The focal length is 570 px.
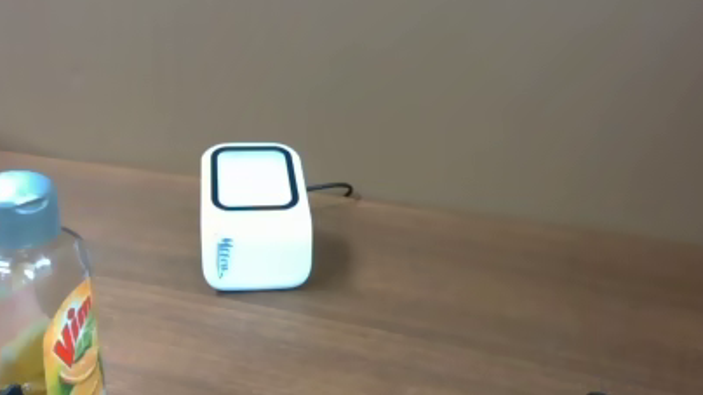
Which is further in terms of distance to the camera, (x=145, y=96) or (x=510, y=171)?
(x=145, y=96)

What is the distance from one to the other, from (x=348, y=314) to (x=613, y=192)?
319 millimetres

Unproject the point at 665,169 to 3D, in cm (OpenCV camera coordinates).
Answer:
(30.1, -2.6, 57.1)

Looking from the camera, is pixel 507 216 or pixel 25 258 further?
pixel 507 216

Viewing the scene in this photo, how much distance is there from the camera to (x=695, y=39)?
1.708 ft

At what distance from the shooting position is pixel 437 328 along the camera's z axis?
0.430 meters

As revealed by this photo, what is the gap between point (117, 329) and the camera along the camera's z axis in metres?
0.394

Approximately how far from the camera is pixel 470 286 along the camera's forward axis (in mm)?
488

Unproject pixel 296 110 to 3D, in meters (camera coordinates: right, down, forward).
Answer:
(-0.061, -0.094, 0.614)

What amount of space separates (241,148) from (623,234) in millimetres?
400

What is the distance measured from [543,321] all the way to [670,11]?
0.293 m

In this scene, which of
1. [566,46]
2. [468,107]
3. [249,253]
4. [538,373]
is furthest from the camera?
[468,107]

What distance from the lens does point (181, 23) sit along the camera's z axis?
1.962 ft

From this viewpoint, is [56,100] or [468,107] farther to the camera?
[56,100]

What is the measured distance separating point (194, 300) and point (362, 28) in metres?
0.311

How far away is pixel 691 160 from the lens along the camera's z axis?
56.3 cm

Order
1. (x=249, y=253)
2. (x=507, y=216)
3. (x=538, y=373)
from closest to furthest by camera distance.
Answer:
1. (x=538, y=373)
2. (x=249, y=253)
3. (x=507, y=216)

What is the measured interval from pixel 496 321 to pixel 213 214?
237mm

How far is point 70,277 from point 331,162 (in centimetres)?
40.9

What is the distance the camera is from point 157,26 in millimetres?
604

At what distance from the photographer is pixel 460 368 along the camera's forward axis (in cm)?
39.0

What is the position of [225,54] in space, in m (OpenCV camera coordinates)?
(-0.137, -0.154, 0.603)

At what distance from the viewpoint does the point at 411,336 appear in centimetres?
41.8
